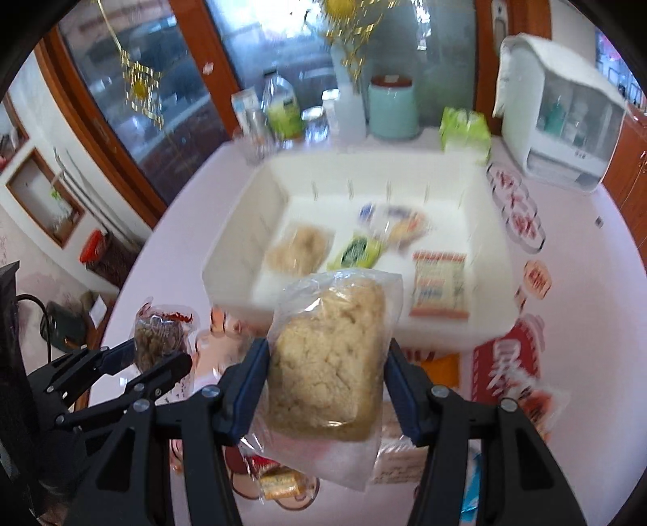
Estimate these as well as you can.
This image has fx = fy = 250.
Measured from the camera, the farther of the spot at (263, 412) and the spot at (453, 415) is the spot at (263, 412).
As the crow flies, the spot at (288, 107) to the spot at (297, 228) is 32.0cm.
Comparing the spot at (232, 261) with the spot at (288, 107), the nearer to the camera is the spot at (232, 261).
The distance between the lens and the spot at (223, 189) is 49.0cm.
